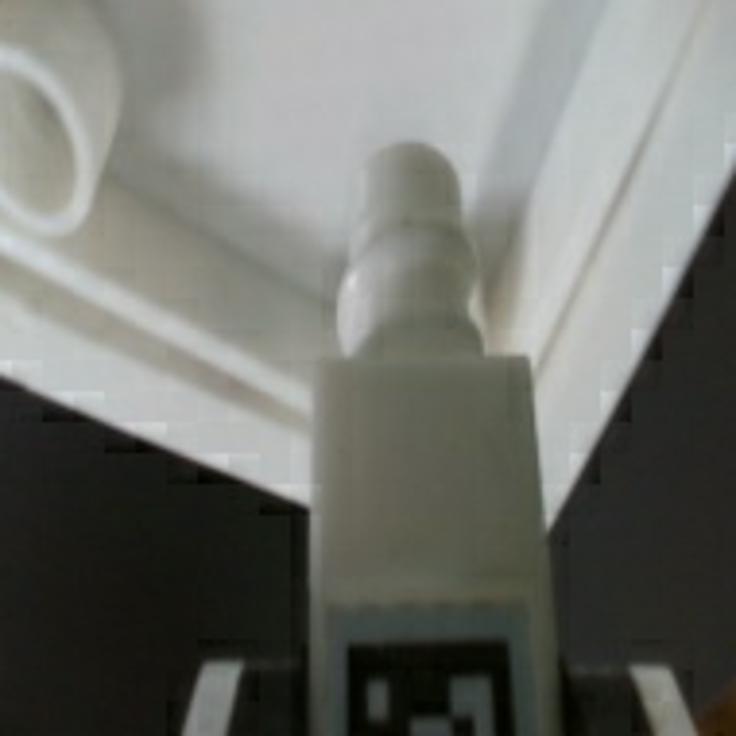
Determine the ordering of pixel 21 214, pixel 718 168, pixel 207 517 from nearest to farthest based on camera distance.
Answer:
pixel 718 168
pixel 21 214
pixel 207 517

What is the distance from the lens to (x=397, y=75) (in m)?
0.173

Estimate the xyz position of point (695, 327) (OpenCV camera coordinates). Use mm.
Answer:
(111, -8, 205)

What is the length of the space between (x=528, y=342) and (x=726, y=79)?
0.066m

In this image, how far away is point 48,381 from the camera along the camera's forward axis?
19.4 cm

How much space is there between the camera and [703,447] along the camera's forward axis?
22.8 centimetres

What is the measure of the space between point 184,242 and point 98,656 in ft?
0.580

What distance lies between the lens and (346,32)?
0.170 metres

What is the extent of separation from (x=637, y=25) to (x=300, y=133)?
9.4cm

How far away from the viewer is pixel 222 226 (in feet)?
0.654

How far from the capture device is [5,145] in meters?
0.166

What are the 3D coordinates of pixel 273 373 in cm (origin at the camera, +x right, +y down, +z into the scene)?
(-3.1, 0.1, 19.9)

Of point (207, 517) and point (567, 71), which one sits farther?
point (207, 517)

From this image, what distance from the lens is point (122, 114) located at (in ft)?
0.606

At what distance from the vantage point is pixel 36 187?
0.171 metres

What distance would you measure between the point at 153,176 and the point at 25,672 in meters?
0.215

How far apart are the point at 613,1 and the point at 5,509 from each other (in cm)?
26.1

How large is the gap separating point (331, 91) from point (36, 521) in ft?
0.598

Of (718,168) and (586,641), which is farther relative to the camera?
(586,641)

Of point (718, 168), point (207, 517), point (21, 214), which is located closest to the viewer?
point (718, 168)

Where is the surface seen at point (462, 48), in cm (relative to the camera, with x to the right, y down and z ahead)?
(2.6, -5.0, 16.9)

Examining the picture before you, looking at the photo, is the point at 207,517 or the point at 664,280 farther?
the point at 207,517

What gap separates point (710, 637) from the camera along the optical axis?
10.97 inches
